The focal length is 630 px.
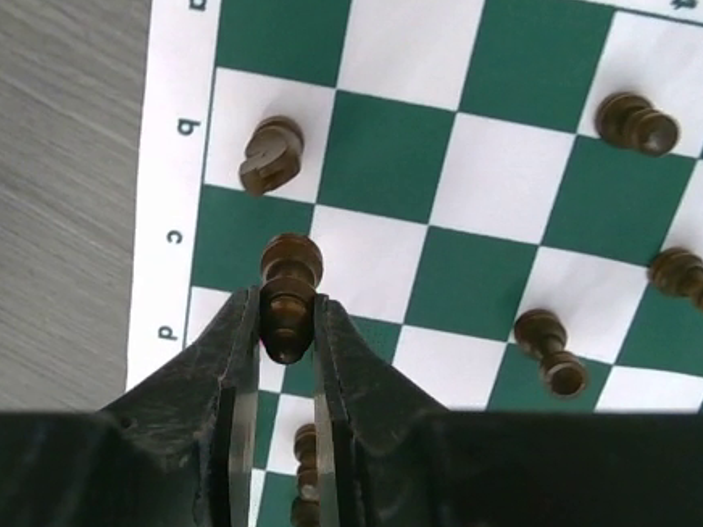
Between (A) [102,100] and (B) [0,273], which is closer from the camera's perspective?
(A) [102,100]

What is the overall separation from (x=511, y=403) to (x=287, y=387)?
81 mm

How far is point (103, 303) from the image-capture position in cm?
21.6

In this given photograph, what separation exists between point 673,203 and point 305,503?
0.17 meters

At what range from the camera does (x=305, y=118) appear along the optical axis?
19.0cm

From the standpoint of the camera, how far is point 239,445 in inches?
3.60

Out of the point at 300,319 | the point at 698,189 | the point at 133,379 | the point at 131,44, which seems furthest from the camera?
the point at 133,379

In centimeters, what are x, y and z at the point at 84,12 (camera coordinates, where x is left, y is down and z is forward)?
(7.9, -7.4, 17.7)

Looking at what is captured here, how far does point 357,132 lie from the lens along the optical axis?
19.3cm

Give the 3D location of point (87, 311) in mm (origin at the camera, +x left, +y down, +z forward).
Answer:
(94, 17, 218)

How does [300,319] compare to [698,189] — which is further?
[698,189]

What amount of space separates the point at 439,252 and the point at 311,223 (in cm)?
4.3

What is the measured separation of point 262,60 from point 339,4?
28 millimetres

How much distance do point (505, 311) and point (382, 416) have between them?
147mm

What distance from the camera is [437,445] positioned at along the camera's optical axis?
37mm

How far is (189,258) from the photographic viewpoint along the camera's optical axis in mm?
208

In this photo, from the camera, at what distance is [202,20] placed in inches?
7.01

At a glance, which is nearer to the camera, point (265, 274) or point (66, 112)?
point (265, 274)

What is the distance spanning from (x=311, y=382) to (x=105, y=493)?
0.19 metres

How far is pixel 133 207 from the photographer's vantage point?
0.20 meters

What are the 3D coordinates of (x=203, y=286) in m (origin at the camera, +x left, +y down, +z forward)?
(0.050, 0.008, 0.213)

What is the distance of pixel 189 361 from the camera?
0.10 m

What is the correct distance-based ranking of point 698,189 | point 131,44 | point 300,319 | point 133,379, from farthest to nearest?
point 133,379, point 698,189, point 131,44, point 300,319
